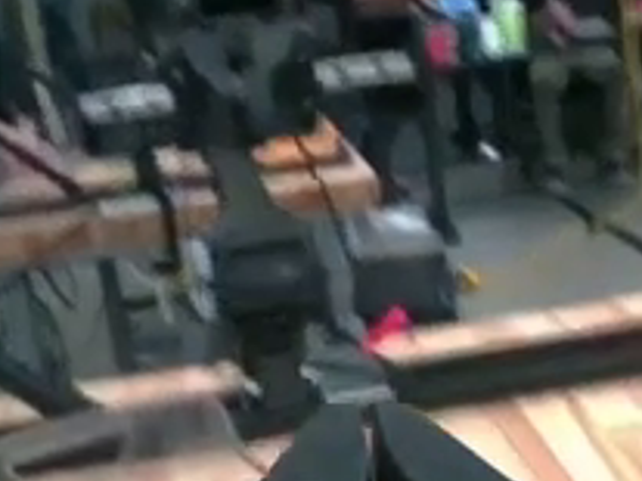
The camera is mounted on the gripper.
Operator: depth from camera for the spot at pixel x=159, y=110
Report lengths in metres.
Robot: 0.53
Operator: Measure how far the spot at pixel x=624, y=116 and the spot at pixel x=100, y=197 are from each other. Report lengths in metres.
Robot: 3.17
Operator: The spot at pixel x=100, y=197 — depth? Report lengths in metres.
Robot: 1.82
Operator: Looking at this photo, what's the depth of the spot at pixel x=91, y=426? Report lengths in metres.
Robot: 0.74
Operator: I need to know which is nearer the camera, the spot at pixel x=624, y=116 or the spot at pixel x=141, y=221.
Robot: spot at pixel x=141, y=221
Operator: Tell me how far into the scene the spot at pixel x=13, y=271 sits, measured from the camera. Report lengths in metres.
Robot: 1.75
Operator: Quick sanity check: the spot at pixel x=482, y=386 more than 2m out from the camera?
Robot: No.
